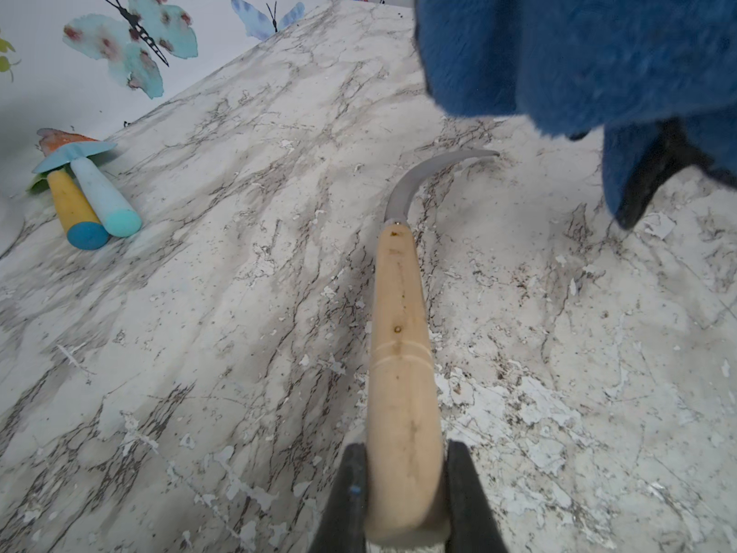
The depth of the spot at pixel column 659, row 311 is 17.7 centimeters.
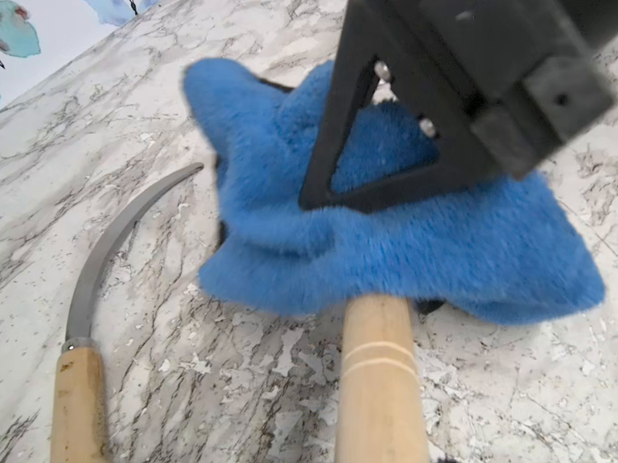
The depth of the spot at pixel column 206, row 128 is 17.2 centimeters.
